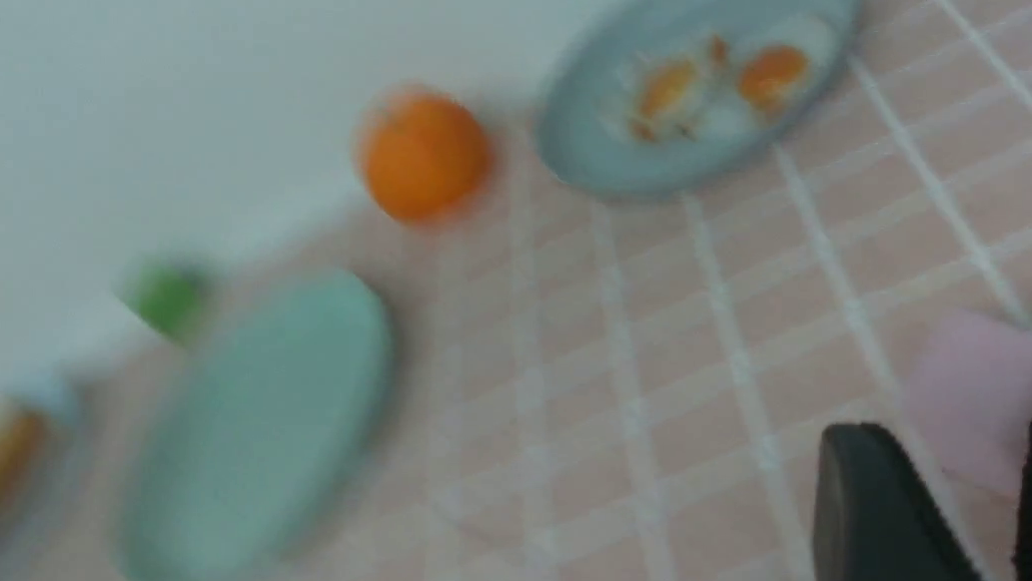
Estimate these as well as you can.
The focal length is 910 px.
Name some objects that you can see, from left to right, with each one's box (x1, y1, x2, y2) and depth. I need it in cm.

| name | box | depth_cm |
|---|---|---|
| green object | [126, 263, 211, 342] | 63.1 |
| orange fruit | [354, 89, 492, 223] | 51.0 |
| fried egg | [605, 34, 730, 142] | 46.8 |
| fried egg | [737, 13, 840, 123] | 44.4 |

